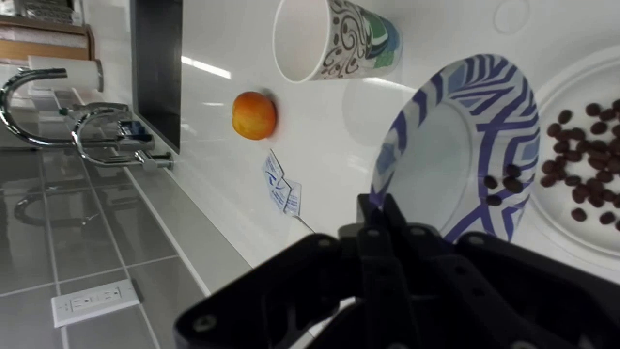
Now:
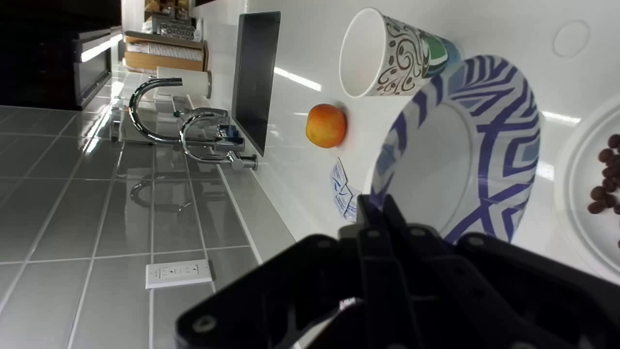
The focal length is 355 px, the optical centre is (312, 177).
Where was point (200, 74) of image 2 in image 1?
[87, 63]
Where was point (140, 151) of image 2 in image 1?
[21, 159]
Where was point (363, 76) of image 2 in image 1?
[304, 58]
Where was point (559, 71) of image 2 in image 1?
[504, 47]
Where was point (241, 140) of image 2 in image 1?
[149, 137]
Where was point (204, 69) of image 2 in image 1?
[91, 57]
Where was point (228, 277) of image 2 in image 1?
[156, 296]
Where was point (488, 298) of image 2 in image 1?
on the gripper
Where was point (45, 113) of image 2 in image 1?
out of view
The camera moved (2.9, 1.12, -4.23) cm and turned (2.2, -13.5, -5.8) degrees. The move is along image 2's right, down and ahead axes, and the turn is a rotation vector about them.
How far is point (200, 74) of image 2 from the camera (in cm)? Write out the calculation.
Match in image 1: (87, 63)
Lens distortion: small
Without the rotation = (87, 63) rotated by (-2.2, 13.5, 5.8) degrees = (202, 73)
Shift in x = 202 − 200 = 2 px, too small to triangulate
Estimated depth ≈ 234.5 cm
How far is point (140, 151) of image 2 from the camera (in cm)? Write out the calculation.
Match in image 1: (21, 159)
Lens distortion: small
Without the rotation = (21, 159) rotated by (-2.2, 13.5, 5.8) degrees = (142, 153)
Shift in x = 142 − 140 = 2 px, too small to triangulate
Estimated depth ≈ 133.9 cm
